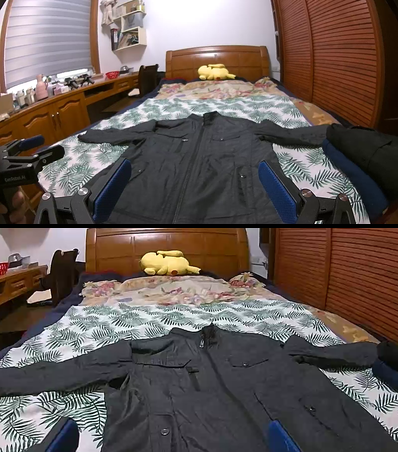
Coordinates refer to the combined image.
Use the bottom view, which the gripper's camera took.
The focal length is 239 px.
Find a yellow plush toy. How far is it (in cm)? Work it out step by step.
Pixel: (167, 263)
Opposite edges: (139, 263), (189, 262)
Size in the image = √((189 − 139)² + (263 − 262)²) = 50 px
Physical size ≈ 39.3 cm
Distance from the camera = focal length × physical size ÷ size in the image = 239 × 39.3 ÷ 50 = 187.9 cm
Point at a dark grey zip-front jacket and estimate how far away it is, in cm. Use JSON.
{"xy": [199, 424], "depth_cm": 39.8}
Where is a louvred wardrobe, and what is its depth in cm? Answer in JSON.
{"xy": [350, 230], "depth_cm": 82.3}
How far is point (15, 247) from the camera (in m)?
1.823
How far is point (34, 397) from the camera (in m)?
0.478
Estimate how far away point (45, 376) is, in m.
0.549
